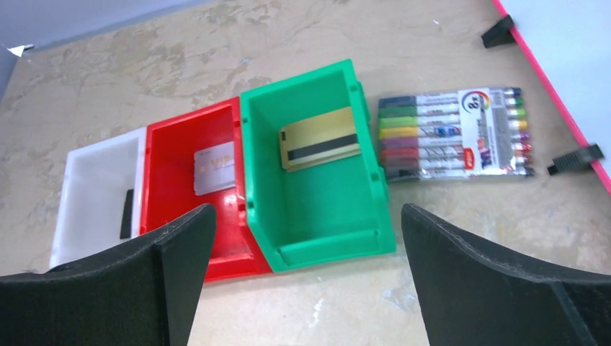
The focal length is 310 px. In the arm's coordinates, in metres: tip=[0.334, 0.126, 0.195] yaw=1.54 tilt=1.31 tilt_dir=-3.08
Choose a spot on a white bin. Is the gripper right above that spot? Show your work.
White bin: at (104, 165)
Spot straight below the gripper: (364, 256)
Gap right in the image: about -0.318 m
Gap up in the image: about 0.124 m
Image right, in the arm's axes = (cos(yaw), sin(yaw)) = (cos(1.54), sin(1.54)) = (0.031, 1.000)
Image up, in the arm's axes = (-sin(yaw), cos(yaw)) = (-1.000, 0.031)
Move = gap right * image right + gap up * image up = -0.318 * (0.031, 1.000) + 0.124 * (-1.000, 0.031) = (-0.134, -0.314) m
Target = tip + move = (0.334, 0.126) + (-0.134, -0.314) = (0.200, -0.188) m
Length of the move = sqrt((-0.134)^2 + (-0.314)^2) = 0.341 m
Lined up (within 0.02 m)? 0.341 >= 0.02, so no
